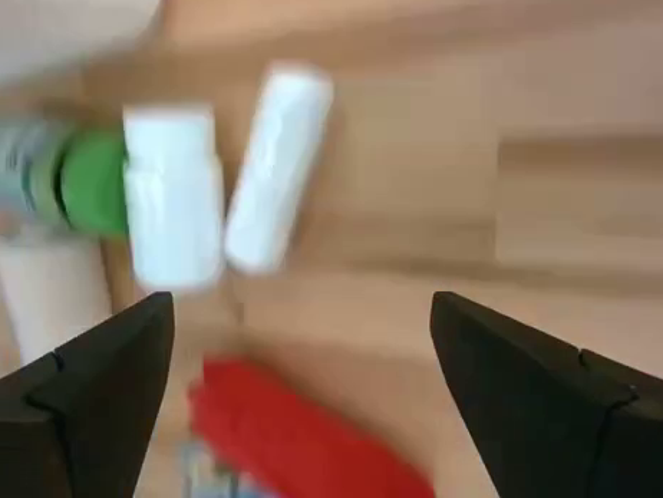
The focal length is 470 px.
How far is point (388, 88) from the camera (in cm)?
16.3
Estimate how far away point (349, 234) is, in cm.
18.6
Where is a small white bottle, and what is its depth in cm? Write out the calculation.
Position in the image: (296, 98)
Endpoints: (244, 160), (308, 177)
Size in the image = sqrt((308 - 244)^2 + (177 - 160)^2) = 66 px
Actual size: about 2.5 cm
Distance from the camera = focal length * actual size / size in the image = 470 * 2.5 / 66 = 17.8 cm
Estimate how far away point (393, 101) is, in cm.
16.4
